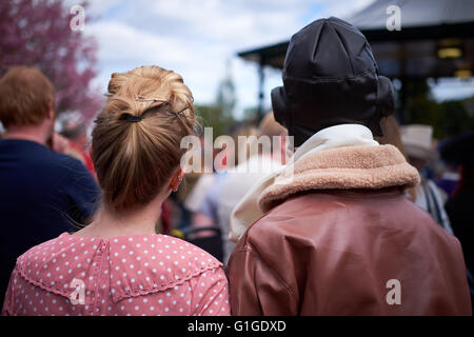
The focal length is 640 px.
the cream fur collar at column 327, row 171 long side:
0.33 m
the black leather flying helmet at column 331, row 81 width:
0.23 m
